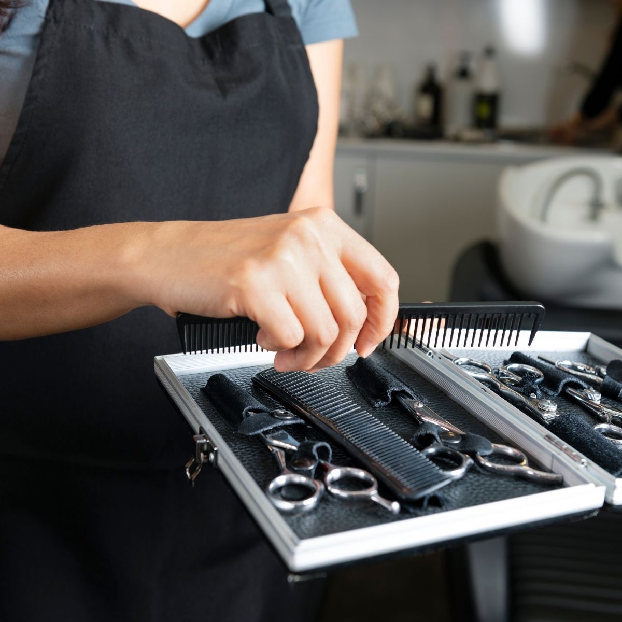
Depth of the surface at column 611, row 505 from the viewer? It's 50.2 cm away.
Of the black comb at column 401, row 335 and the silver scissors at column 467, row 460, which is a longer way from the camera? The black comb is further away.
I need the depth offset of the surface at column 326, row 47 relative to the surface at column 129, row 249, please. 26.9 cm behind.
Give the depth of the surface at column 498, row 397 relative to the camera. It's about 56.7 cm away.
